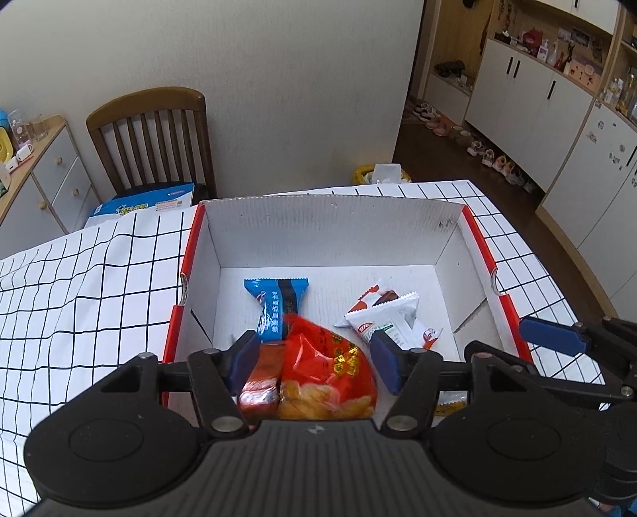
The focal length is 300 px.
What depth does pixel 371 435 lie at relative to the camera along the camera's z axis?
0.06 meters

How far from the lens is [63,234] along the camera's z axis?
65.7cm

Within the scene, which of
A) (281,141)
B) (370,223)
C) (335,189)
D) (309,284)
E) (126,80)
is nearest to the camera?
(370,223)

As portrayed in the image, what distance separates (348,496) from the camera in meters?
0.04

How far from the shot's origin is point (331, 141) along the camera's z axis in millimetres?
1117

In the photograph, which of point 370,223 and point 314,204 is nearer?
point 314,204

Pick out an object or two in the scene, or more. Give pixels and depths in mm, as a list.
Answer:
- blue packet (277, 306): 280 mm
- wooden chair (155, 139): 850 mm
- table (72, 286): 313 mm
- red snack bag (327, 378): 208 mm
- big open cardboard box (327, 235): 315 mm

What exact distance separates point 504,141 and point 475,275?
6.983ft

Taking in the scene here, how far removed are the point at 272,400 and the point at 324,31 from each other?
3.334 ft

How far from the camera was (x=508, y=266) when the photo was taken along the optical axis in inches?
14.88

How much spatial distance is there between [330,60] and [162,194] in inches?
28.62

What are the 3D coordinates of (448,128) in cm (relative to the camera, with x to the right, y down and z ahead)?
(112.8, -115.2, 214.2)

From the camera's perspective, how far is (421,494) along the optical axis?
38 mm

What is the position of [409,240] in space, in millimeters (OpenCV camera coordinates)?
(109, -28, 329)

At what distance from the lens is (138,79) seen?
679 mm

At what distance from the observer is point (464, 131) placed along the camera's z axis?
2.04m

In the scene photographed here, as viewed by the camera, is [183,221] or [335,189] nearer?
[183,221]

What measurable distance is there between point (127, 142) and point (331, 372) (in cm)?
103.1
